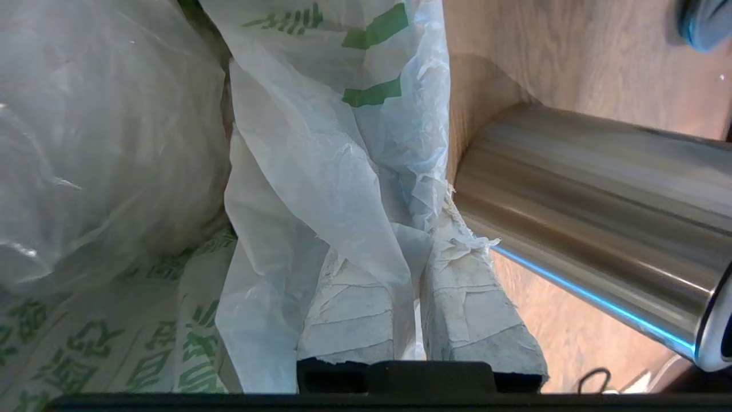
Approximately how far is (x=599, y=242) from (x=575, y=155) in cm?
10.4

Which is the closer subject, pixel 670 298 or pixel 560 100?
pixel 670 298

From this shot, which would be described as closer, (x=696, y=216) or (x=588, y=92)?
(x=696, y=216)

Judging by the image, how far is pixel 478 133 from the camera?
0.497 m

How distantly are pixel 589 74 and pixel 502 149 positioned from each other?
0.704 ft

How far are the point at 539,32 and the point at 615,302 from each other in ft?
1.140

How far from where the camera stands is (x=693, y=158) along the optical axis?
0.347m

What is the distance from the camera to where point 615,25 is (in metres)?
0.549

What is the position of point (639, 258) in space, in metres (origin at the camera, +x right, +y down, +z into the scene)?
(0.268, 0.050, 0.361)

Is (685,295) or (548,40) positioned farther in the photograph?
(548,40)

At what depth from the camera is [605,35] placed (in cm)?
54.7

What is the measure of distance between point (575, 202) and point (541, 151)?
0.077 meters

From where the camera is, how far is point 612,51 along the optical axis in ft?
1.854

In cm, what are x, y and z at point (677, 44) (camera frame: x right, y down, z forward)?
(54.1, -28.2, 63.9)

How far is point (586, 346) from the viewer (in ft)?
2.978

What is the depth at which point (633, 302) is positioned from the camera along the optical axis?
37.5 cm

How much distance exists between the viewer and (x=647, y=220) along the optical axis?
35.7 centimetres
